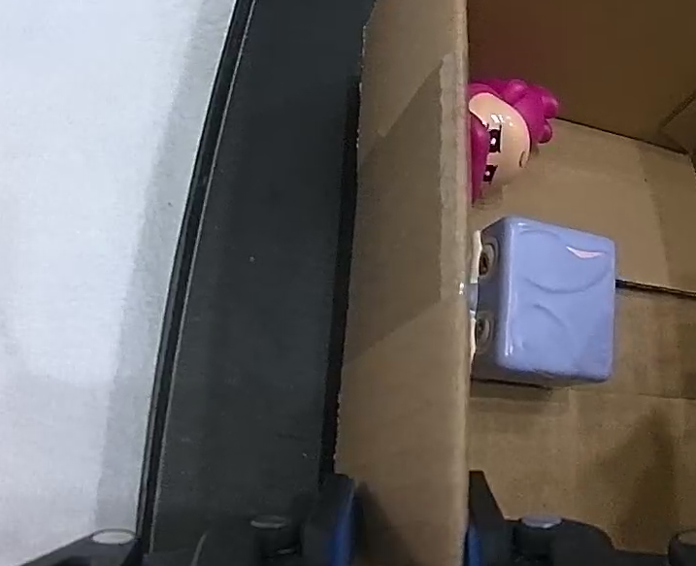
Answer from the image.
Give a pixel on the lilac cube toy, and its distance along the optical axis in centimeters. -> (547, 302), 19.2 centimetres
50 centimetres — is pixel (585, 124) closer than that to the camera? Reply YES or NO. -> YES.
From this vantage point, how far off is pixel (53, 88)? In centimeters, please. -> From the viewpoint of this photo, pixel (53, 88) is 22.5 centimetres away.
